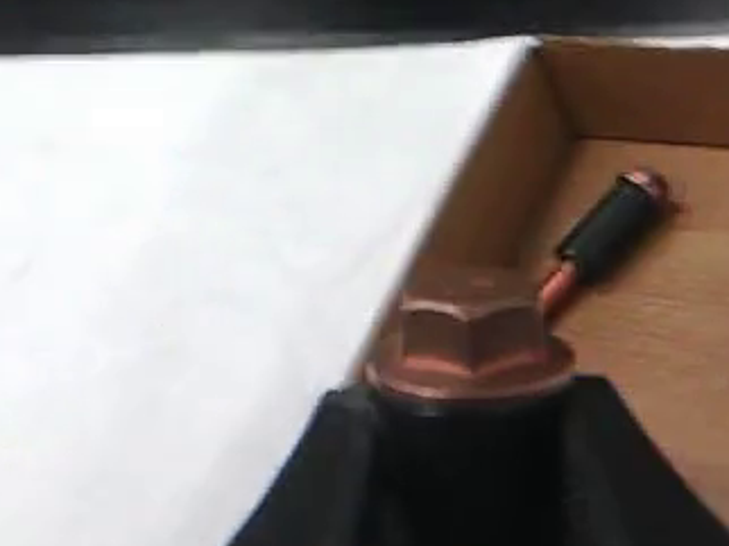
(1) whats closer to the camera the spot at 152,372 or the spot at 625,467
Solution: the spot at 625,467
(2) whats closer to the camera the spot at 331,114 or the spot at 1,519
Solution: the spot at 1,519
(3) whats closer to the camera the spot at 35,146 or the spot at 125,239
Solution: the spot at 125,239
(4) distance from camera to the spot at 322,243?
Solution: about 43.2 centimetres
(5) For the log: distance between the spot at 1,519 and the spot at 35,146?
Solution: about 21.2 centimetres
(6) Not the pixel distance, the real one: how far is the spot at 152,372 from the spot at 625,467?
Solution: about 33.6 centimetres
